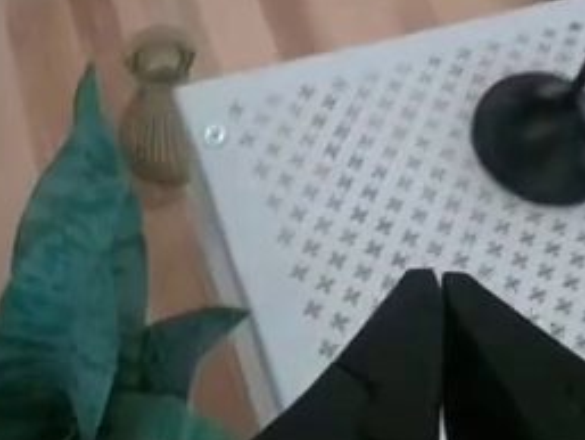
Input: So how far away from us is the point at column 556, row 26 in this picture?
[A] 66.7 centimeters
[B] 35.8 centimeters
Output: B
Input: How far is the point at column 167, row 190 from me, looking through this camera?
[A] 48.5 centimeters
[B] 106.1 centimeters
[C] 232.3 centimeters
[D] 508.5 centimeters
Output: A
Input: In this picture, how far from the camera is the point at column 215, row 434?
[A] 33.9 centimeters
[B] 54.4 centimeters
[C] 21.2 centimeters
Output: C
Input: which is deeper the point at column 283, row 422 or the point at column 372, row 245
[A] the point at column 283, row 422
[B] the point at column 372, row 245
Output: B
